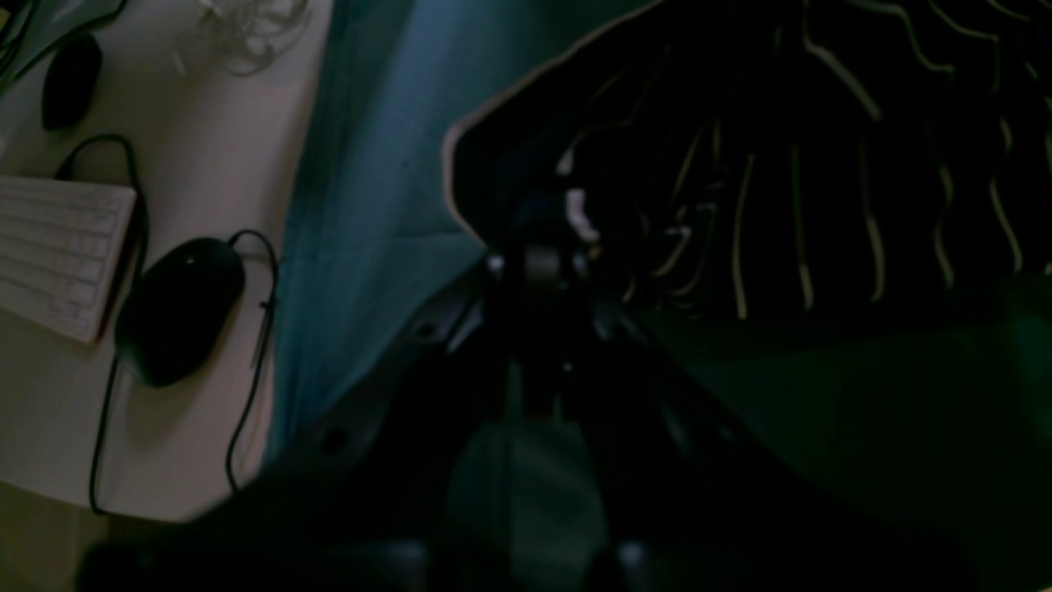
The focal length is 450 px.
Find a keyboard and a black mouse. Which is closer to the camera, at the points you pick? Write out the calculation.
Keyboard: pixel (63, 219), depth ~ 36.5 cm
Black mouse: pixel (184, 294), depth ~ 29.8 cm
Depths: 29.8 < 36.5
Closer: black mouse
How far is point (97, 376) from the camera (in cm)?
33.6
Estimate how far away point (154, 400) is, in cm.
31.4
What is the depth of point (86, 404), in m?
0.332
